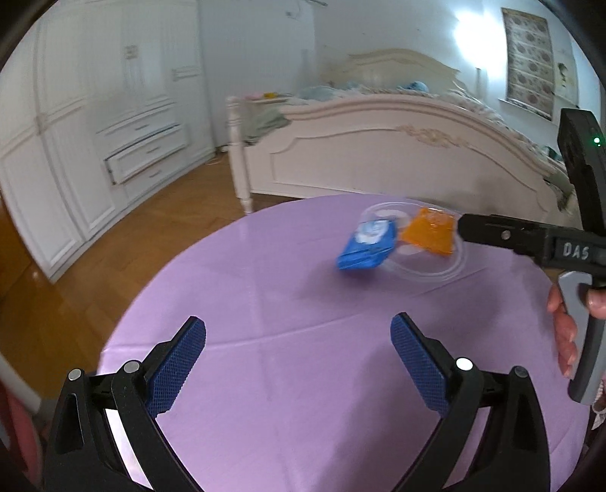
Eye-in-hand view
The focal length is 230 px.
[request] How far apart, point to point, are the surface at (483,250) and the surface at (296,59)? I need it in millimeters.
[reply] Close to 3012mm.
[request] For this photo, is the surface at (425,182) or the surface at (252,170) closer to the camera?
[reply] The surface at (425,182) is closest.
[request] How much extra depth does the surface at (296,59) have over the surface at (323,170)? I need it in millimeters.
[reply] The gap is 1065mm.
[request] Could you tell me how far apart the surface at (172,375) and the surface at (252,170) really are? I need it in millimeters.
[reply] That's roughly 1219mm.
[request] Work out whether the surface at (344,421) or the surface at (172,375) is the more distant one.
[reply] Farther: the surface at (344,421)
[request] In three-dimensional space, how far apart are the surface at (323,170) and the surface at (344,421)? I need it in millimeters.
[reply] About 1051mm, straight-line.
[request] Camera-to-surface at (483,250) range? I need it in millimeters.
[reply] 239mm from the camera.
